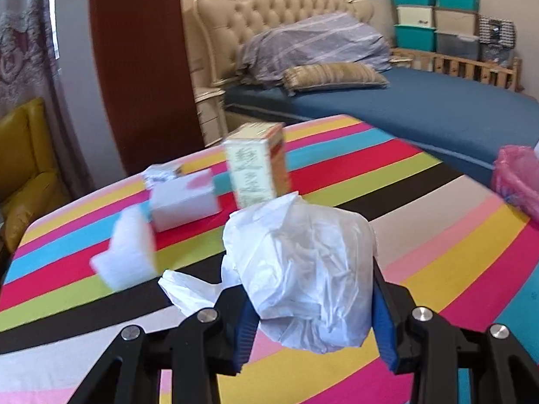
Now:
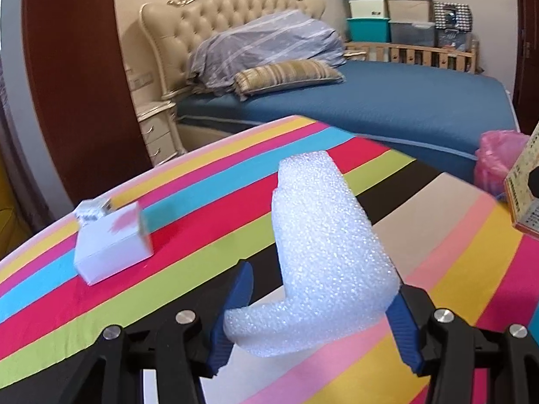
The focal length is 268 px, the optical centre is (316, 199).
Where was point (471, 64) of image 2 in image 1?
[512, 81]
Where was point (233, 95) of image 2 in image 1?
[282, 89]
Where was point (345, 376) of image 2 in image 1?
hidden
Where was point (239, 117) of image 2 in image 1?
[286, 111]
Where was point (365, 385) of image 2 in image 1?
hidden
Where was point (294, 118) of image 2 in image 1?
[341, 118]
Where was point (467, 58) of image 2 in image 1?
[508, 75]
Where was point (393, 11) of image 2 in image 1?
[439, 22]
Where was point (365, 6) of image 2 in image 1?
[413, 14]
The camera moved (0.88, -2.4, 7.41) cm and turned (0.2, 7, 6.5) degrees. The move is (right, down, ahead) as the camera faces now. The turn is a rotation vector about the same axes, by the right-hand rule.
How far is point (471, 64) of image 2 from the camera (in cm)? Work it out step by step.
Same point in image 1: (512, 81)
Lens distortion: too large to triangulate
Depth ≈ 232.9 cm
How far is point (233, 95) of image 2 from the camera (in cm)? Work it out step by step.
Same point in image 1: (282, 89)
Lens distortion: too large to triangulate
Depth ≈ 134.6 cm
